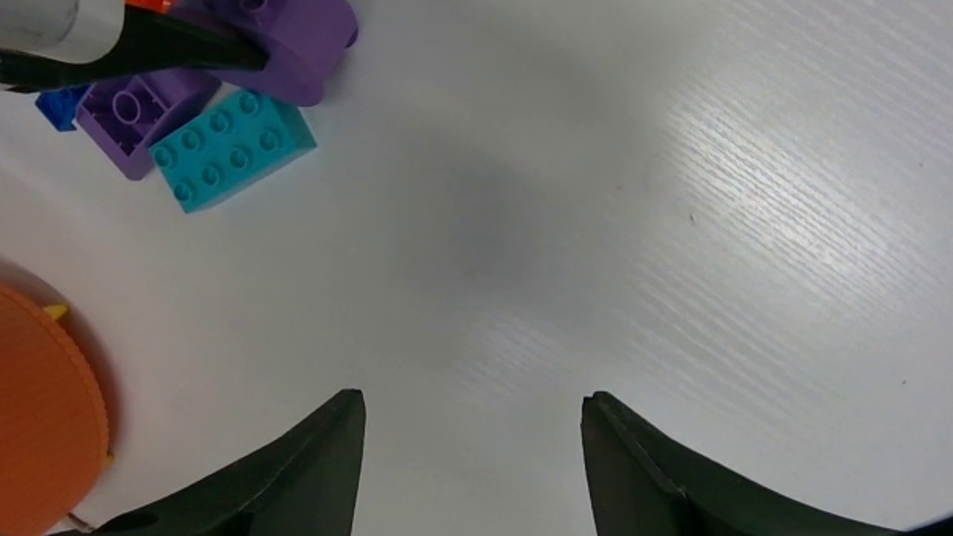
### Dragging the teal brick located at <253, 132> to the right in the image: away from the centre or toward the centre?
toward the centre

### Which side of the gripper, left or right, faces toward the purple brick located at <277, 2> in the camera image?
left

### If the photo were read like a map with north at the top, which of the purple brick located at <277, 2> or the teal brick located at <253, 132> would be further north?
the purple brick

